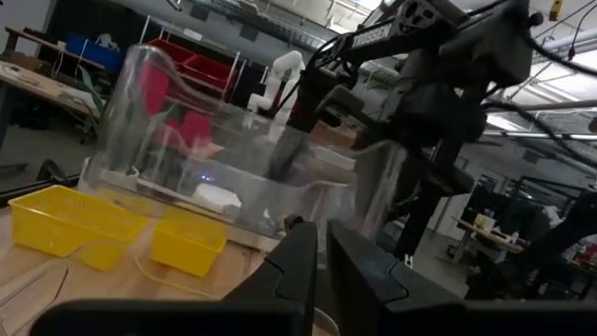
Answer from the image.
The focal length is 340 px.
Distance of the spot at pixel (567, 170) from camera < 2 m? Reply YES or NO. NO
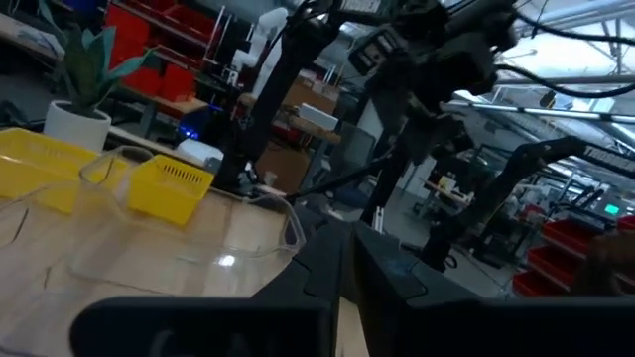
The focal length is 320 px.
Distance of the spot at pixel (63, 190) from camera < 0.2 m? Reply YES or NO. NO
